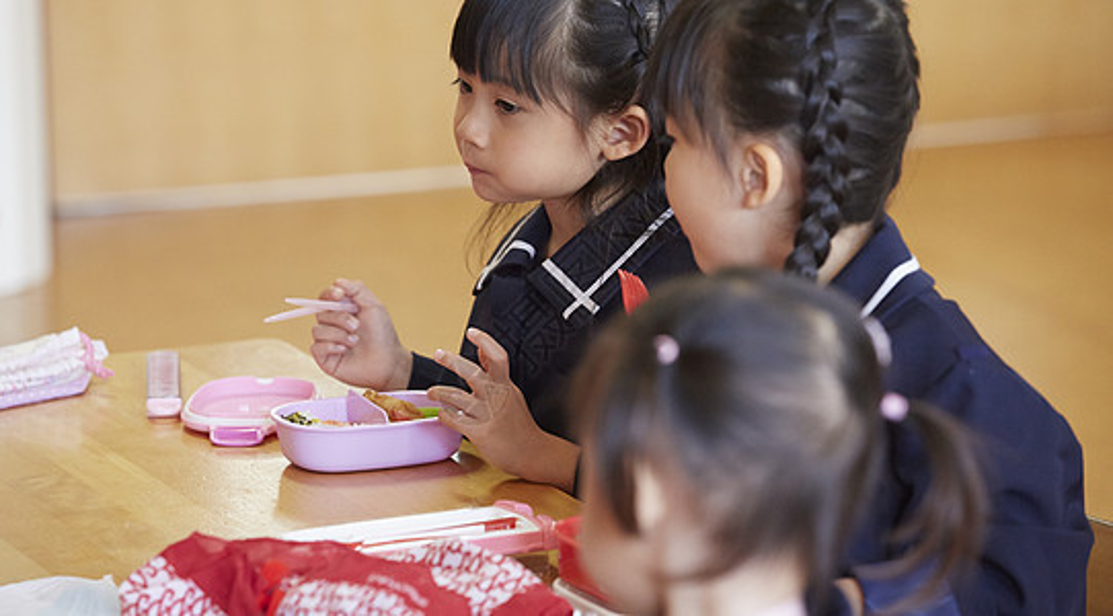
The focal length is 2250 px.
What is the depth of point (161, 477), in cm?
171.1
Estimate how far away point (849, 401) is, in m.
1.241
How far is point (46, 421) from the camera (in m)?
1.832
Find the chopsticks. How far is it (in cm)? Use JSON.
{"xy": [434, 534], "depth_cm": 157.1}
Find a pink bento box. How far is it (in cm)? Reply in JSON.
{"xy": [362, 436], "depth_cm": 170.8}
